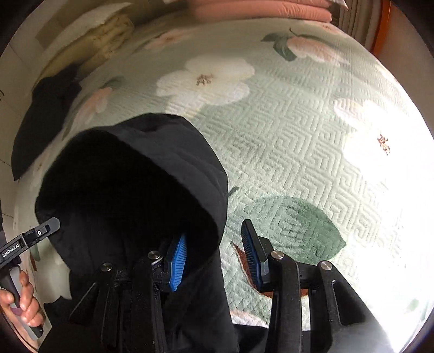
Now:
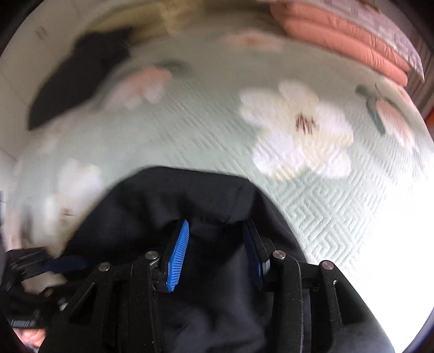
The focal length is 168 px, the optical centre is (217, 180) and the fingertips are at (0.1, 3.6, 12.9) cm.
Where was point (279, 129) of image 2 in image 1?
[184, 90]
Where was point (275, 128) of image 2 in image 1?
[181, 92]
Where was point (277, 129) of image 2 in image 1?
[182, 91]
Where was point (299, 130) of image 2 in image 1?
[199, 84]
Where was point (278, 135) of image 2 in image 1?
[183, 95]
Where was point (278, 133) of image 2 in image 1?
[183, 93]
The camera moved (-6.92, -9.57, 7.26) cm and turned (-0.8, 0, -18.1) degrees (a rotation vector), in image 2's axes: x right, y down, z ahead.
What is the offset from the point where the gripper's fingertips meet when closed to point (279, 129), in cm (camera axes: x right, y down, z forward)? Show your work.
Same point in image 1: (184, 90)
Lens distortion: too large to triangulate
Depth ~ 15.0 cm
Right of the camera ~ 6.0 cm
Down from the camera ~ -4.9 cm
From the fingertips = (right, down, depth) - fingertips = (6.0, -4.9, 15.0) - (0.1, 3.6, 12.9) = (5.9, -8.5, 2.1) cm
Between the fingers? no
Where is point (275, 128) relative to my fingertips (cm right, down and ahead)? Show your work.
Same point in image 1: (181, 92)
Lens distortion: too large to triangulate
Depth ~ 15.0 cm
Right of the camera ~ 5.6 cm
Down from the camera ~ -4.9 cm
From the fingertips = (right, down, depth) - fingertips = (5.6, -4.9, 15.0) - (0.1, 3.6, 12.9) = (5.5, -8.5, 2.1) cm
Between the fingers? no
